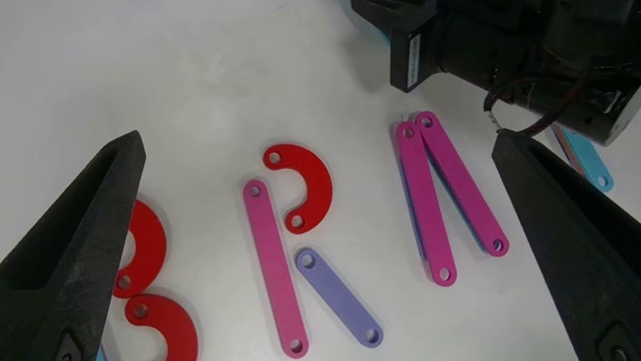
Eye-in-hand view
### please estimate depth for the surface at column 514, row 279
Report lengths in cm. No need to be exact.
Around 38 cm.

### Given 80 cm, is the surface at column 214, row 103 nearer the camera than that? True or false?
True.

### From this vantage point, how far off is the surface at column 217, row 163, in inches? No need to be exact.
Around 13 in.

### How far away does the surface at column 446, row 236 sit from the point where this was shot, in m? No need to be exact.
Around 0.36 m.

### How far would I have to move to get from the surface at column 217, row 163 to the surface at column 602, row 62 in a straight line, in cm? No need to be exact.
Around 24 cm.

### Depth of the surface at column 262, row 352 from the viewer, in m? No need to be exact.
Around 0.32 m.

